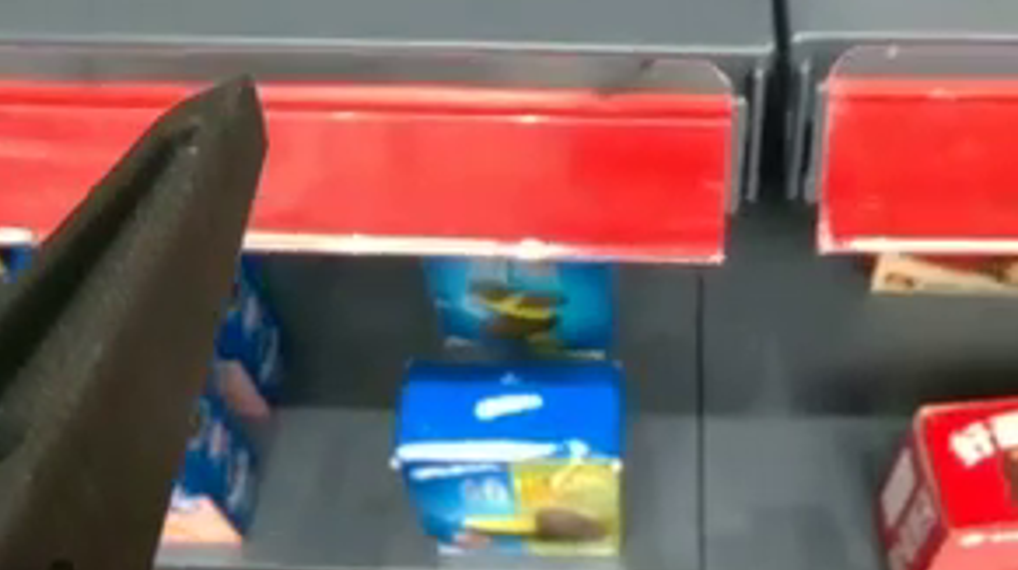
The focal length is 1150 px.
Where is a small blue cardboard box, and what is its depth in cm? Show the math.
Position in the image: (512, 424)
Endpoints: (393, 458), (620, 458)
Span in the image = 620 − 393 = 227 px
Real span ≈ 9.3 cm
Distance from the camera = focal length × real span / span in the image = 1150 × 9.3 / 227 = 47.1 cm
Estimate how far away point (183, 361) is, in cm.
9.8
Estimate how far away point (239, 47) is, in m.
0.245
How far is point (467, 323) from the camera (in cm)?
58.3
